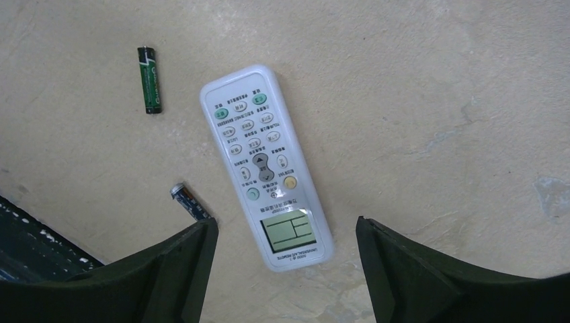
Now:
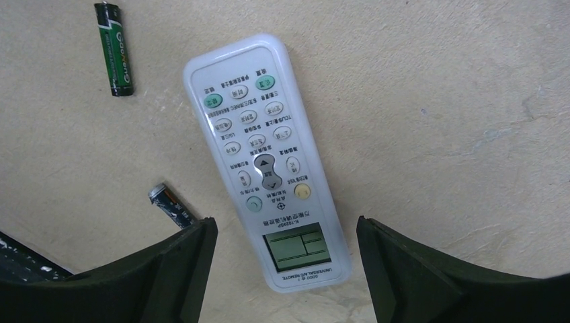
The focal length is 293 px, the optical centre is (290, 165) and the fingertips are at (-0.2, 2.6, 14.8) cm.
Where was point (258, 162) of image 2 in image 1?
[255, 159]
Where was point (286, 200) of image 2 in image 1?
[278, 190]
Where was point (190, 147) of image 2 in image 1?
[204, 153]
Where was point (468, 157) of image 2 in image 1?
[424, 155]
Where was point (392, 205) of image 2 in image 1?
[367, 197]
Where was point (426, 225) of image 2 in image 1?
[396, 213]
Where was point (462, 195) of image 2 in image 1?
[423, 187]
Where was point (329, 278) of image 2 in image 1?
[315, 257]
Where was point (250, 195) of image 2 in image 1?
[249, 187]
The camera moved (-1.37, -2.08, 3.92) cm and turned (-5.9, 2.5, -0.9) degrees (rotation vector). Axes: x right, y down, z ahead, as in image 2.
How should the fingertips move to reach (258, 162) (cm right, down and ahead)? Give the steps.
Match in image 1: (255, 159)
Lens distortion: small
Corrected for the turn = (255, 159) rotated by (5.9, -2.5, 0.9) degrees = (242, 128)
Shift in y = 128 - 162 = -34 px
Pixels from centre = 128 - 165 = -37 px
Depth = (focal length * move down - pixels from centre * move ahead) / shift = (293 * (-2.08) - (-37) * 3.92) / (-34) = (-609.44 - (-145.04)) / (-34) = -464.4 / (-34) = 13.7 cm
Right of the camera = (x - centre x) * depth / focal length = (258 - 290) * 13.7 / 293 = -1.5 cm
Down from the camera = (y - centre y) * depth / focal length = (162 - 165) * 13.7 / 293 = -0.1 cm
From the fingertips = (right, down, depth) - fingertips = (-1.5, -0.1, 13.7) - (-0.2, 2.6, 14.8) = (-1.3, -2.7, -1.1) cm
Between the fingers? no
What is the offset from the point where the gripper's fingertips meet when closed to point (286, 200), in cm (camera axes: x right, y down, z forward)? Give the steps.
Match in image 1: (278, 190)
Lens distortion: small
Corrected for the turn = (278, 190) rotated by (5.9, -2.5, 0.9) degrees = (265, 159)
Shift in y = 159 - 200 = -41 px
Pixels from centre = 159 - 165 = -6 px
Depth = (focal length * move down - pixels from centre * move ahead) / shift = (293 * (-2.08) - (-6) * 3.92) / (-41) = (-609.44 - (-23.52)) / (-41) = -585.92 / (-41) = 14.3 cm
Right of the camera = (x - centre x) * depth / focal length = (286 - 290) * 14.3 / 293 = -0.2 cm
Down from the camera = (y - centre y) * depth / focal length = (200 - 165) * 14.3 / 293 = 1.7 cm
From the fingertips = (right, down, depth) - fingertips = (-0.2, 1.7, 14.3) - (-0.2, 2.6, 14.8) = (0.0, -0.9, -0.5) cm
Between the fingers? maybe
